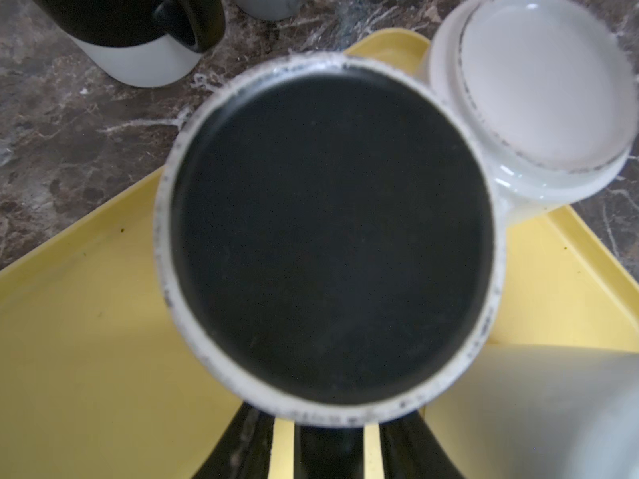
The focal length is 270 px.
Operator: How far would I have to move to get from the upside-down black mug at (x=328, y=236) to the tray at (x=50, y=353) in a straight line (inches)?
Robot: ~6.3 inches
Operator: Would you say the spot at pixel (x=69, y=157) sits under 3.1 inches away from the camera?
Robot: no
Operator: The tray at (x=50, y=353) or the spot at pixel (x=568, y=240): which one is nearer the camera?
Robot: the tray at (x=50, y=353)
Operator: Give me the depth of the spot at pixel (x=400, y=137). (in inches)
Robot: ~2.6 inches
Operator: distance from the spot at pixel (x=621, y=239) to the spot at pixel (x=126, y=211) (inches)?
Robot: ~12.3 inches
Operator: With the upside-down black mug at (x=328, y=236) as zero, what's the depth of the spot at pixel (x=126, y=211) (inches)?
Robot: ~3.4 inches
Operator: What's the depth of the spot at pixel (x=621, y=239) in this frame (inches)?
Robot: ~7.0 inches
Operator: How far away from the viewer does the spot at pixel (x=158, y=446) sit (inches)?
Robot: ~5.1 inches
